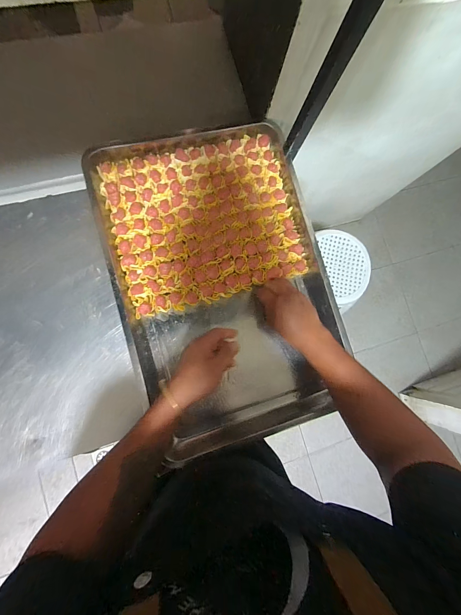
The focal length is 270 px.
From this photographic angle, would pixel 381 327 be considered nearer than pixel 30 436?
No

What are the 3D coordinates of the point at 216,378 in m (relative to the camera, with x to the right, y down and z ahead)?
(-0.021, 0.111, 0.415)

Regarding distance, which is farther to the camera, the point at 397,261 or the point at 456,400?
the point at 397,261

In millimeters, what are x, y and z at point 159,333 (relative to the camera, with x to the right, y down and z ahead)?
(-136, 50, 512)

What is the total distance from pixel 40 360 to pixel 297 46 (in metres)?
0.668

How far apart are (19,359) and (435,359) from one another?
5.636 feet

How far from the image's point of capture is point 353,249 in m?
0.968

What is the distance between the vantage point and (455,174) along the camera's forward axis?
1360 mm

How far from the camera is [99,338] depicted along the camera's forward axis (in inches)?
19.55

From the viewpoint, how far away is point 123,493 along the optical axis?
341mm

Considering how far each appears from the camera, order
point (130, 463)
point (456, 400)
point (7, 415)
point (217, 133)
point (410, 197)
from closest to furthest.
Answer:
point (130, 463) < point (7, 415) < point (217, 133) < point (456, 400) < point (410, 197)

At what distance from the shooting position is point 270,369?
597mm

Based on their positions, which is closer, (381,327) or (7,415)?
(7,415)

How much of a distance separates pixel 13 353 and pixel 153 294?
263 millimetres

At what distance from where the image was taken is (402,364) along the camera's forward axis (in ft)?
4.617

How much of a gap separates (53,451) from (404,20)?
89.3cm

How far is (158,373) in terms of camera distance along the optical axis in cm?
50.1

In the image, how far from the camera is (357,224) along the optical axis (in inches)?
55.05

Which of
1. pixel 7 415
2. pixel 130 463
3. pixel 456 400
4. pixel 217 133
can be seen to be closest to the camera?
pixel 130 463

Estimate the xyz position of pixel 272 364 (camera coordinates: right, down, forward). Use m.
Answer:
(0.094, 0.128, 0.597)

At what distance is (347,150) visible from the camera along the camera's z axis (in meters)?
0.722

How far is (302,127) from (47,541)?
69.6 cm

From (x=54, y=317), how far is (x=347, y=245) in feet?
3.012
